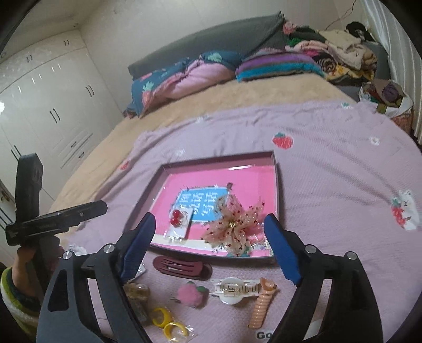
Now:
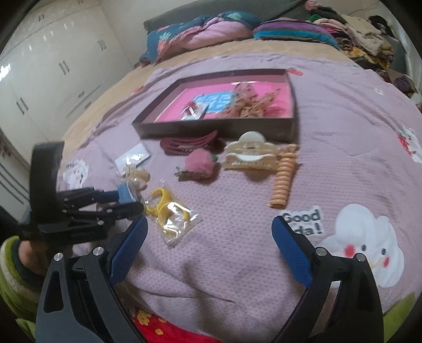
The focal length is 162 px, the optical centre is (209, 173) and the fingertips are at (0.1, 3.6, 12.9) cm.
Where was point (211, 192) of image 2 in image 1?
[202, 315]
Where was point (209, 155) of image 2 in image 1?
[197, 291]
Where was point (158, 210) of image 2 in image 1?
[163, 326]
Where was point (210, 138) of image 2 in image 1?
[197, 270]
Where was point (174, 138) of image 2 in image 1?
[165, 257]
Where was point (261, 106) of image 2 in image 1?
[244, 228]
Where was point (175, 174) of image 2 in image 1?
[171, 299]
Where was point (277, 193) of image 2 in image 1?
[255, 318]
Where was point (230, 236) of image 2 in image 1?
out of view
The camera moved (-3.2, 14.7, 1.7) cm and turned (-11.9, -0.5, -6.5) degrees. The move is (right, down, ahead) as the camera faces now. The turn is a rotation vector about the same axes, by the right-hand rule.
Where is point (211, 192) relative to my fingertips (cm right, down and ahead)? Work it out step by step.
Match in image 1: (202, 315)
Lens distortion: too large to triangulate
Estimated depth ≈ 19.6 cm
Right of the camera = (x - centre x) * depth / focal length = (211 - 209) * 19.6 / 162 = 0.2 cm
Down from the camera = (y - centre y) * depth / focal length = (192 - 173) * 19.6 / 162 = 2.3 cm
Offset = (right, down, depth) - fingertips = (0.2, 2.3, 19.6) - (0.1, 3.6, 12.9) = (0.1, -1.3, 6.7) cm
Between the fingers? no
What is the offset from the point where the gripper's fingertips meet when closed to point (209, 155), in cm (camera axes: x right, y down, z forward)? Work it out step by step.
Match in image 1: (197, 291)
Lens distortion: too large to triangulate
Estimated depth ≈ 19.9 cm
Right of the camera = (x - centre x) * depth / focal length = (209 - 209) * 19.9 / 162 = 0.0 cm
Down from the camera = (y - centre y) * depth / focal length = (155 - 173) * 19.9 / 162 = -2.2 cm
Offset = (right, down, depth) - fingertips = (0.0, -2.2, 19.9) - (0.1, 3.6, 12.9) = (-0.1, -5.8, 7.0) cm
Between the fingers? no
